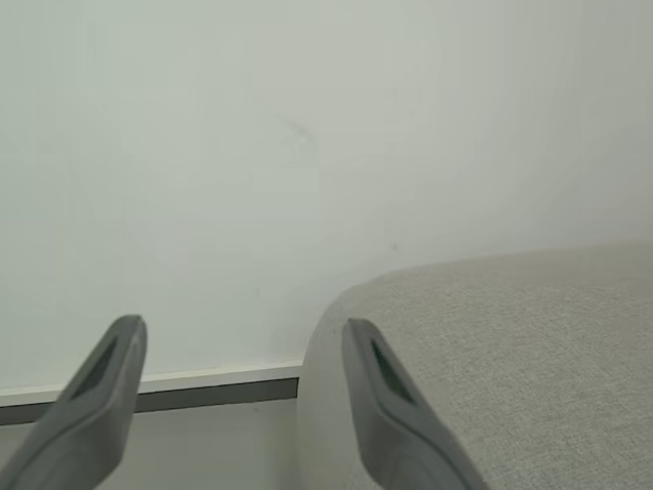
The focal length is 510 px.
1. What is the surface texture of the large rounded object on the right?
It has a fine, woven fabric texture with a slightly mottled appearance.
2. Where along the depth axis is the point at <93, 424>, counting from the camera? Measure in centimeters.
Close to 7 cm.
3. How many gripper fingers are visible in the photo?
Two gripper fingers
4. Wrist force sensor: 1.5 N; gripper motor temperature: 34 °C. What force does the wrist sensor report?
1.5 N
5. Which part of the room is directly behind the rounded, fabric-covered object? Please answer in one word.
Wall
6. what depth is the seat at <623, 383> at
Measure in centimeters.
31 cm or so.
